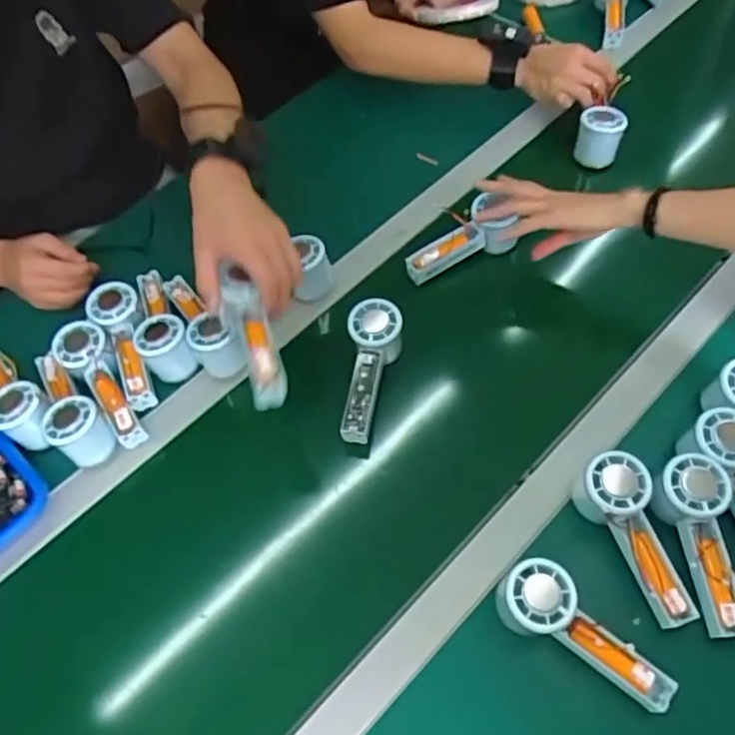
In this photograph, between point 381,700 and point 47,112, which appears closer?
point 381,700

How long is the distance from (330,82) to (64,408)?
612 mm

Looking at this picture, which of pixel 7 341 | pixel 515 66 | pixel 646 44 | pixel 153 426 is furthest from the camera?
pixel 646 44

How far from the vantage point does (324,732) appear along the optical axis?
537 millimetres

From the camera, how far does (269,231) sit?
0.62 m

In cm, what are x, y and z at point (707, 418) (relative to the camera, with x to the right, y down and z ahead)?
(31.6, 4.8, 60.0)

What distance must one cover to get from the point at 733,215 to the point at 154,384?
62.0 cm

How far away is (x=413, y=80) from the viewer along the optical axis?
91.7cm

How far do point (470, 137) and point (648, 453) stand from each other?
1.686 ft

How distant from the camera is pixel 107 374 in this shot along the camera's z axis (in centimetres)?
70.4

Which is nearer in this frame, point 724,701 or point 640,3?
point 724,701

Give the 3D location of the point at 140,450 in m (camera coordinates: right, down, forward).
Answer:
(-0.245, 0.090, 0.695)

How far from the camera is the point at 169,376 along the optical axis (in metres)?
0.72

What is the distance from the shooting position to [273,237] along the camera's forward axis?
62.8cm

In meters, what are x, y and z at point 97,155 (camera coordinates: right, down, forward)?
(-0.392, -0.308, 0.936)

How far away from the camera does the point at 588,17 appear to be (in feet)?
3.54

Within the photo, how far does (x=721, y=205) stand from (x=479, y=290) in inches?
10.94

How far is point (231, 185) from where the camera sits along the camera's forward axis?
2.013ft

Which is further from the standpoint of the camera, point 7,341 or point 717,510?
point 7,341

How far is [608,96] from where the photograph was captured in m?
0.86

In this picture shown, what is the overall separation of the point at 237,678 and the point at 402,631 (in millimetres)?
1180

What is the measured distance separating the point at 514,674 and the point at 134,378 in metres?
0.47

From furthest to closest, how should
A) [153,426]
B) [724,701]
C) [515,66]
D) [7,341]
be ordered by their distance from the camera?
[515,66] > [7,341] > [153,426] > [724,701]
